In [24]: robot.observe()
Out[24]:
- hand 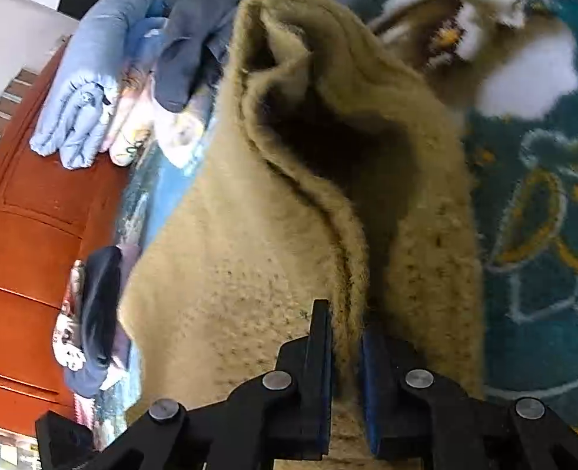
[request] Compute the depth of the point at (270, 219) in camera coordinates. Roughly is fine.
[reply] I'd estimate 13 centimeters.
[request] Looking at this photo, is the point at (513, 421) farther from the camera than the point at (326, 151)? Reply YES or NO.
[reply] NO
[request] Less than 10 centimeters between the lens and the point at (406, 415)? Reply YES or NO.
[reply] YES
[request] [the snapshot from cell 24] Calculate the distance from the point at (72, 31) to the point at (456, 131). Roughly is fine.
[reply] Somewhere around 216 centimeters.
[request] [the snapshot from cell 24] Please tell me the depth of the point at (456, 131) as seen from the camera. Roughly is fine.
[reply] The depth is 13 centimeters.
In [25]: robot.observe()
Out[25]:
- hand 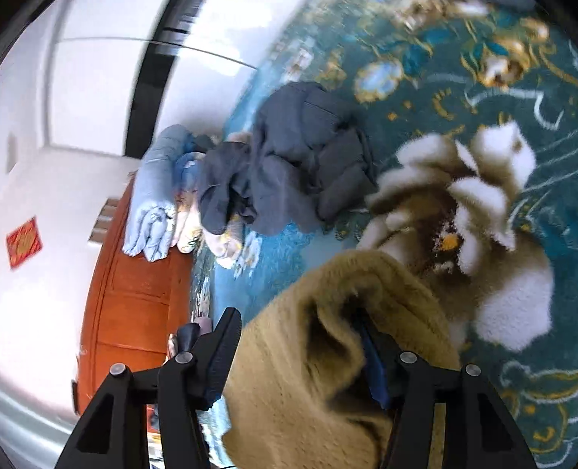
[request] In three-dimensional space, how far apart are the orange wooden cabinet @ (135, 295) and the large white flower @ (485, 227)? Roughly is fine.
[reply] Approximately 128 centimeters.
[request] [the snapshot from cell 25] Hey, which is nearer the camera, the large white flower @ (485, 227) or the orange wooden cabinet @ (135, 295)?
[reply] Closer: the large white flower
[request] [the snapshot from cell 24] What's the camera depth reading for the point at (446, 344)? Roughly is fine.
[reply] 10 centimeters.
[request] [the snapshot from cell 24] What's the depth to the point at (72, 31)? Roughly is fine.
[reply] It's 150 centimeters away.
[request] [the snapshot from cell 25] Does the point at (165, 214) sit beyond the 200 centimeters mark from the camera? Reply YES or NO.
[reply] NO
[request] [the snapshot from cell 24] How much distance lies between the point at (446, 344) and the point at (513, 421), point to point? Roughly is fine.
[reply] Around 4 centimeters.
